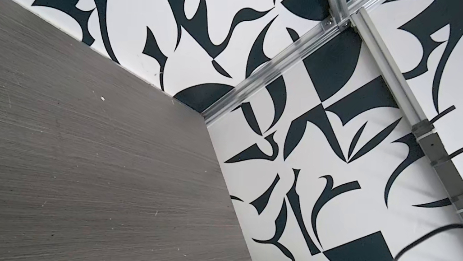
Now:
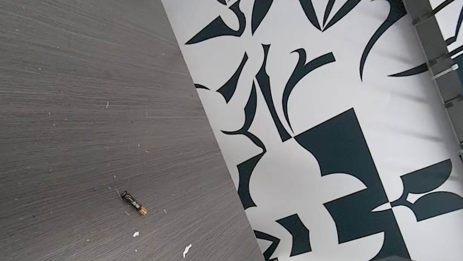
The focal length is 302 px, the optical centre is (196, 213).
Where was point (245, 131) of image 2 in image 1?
[275, 241]
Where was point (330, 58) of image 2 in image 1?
[356, 185]
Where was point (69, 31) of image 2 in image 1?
[134, 154]
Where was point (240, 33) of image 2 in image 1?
[274, 158]
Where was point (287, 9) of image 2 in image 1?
[315, 143]
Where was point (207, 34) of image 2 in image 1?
[244, 157]
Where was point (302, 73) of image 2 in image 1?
[329, 196]
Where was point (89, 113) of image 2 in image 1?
[141, 219]
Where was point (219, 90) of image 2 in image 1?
[252, 203]
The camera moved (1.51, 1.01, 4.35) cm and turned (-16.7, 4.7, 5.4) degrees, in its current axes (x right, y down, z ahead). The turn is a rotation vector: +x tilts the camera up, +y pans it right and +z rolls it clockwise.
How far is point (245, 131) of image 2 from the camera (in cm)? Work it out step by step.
In image 1: (275, 241)
Lens distortion: small, but non-square pixels can throw off triangulation
Depth by eye ≈ 76.6 cm
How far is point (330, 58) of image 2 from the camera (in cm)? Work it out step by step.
In image 1: (356, 185)
Lens distortion: small, but non-square pixels can throw off triangulation
Depth by eye ≈ 64.6 cm
